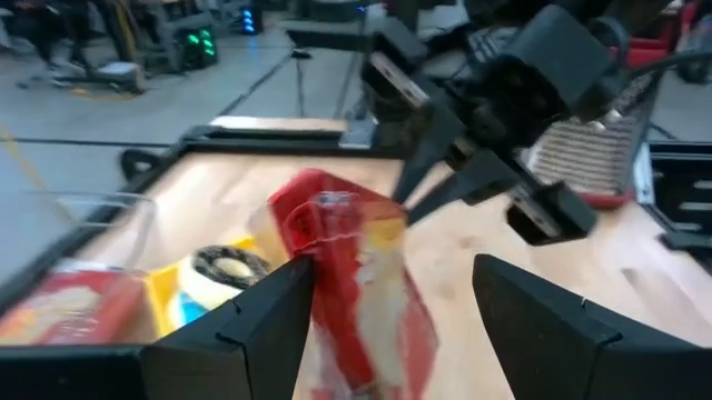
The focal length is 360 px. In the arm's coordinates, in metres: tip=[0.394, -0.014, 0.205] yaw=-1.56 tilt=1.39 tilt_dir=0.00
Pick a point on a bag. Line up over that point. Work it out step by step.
Bag: pixel (350, 279)
Going straight down, the gripper lands at: (390, 300)
Offset right in the image ≈ -0.013 m
Offset up in the image ≈ -0.004 m
Image right, in the arm's axes = (cos(yaw), sin(yaw)) = (cos(-1.56), sin(-1.56)) = (0.011, -1.000)
Image up, in the arm's axes = (-sin(yaw), cos(yaw)) = (1.000, 0.011)
Move = offset right × image right + offset up × image up = -0.013 × (0.011, -1.000) + (-0.004) × (1.000, 0.011) = (-0.004, 0.013) m
New position = tip + move = (0.394, -0.014) + (-0.004, 0.013) = (0.390, -0.001) m
Length of the move = √((-0.004)² + 0.013²) = 0.014 m
Lined up already (within 0.02 m)? 0.014 < 0.02, so yes
